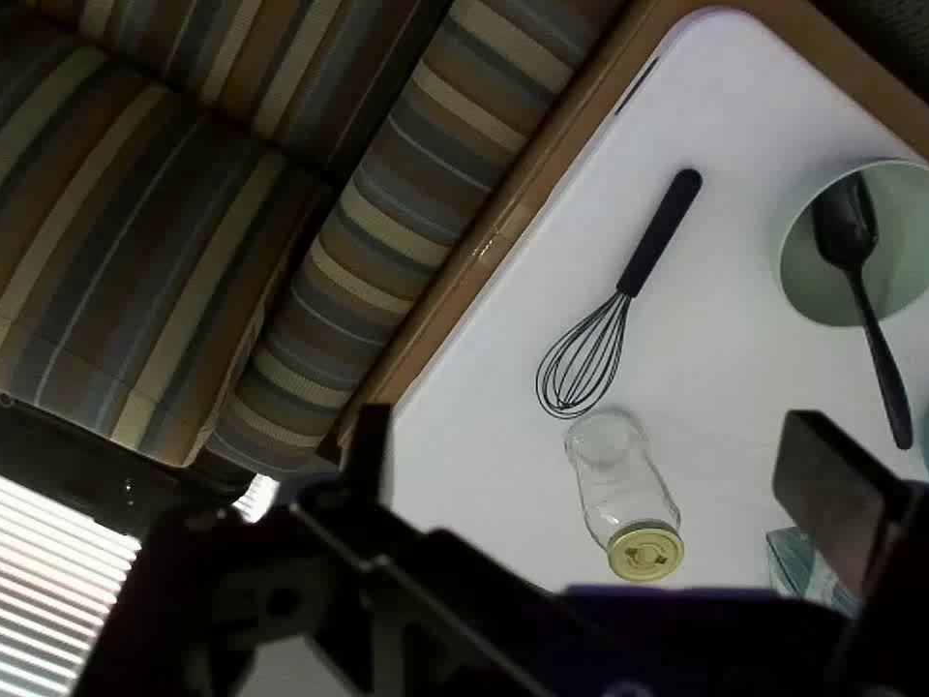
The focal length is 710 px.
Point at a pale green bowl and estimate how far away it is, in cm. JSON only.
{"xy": [924, 232], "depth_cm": 62.3}
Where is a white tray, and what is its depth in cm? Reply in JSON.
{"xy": [474, 475], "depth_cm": 80.4}
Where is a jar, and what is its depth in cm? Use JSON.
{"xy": [618, 480], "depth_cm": 67.4}
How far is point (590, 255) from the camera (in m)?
0.676
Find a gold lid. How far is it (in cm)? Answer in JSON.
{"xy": [646, 551], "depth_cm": 62.0}
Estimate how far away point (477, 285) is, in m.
0.721
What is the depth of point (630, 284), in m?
0.675
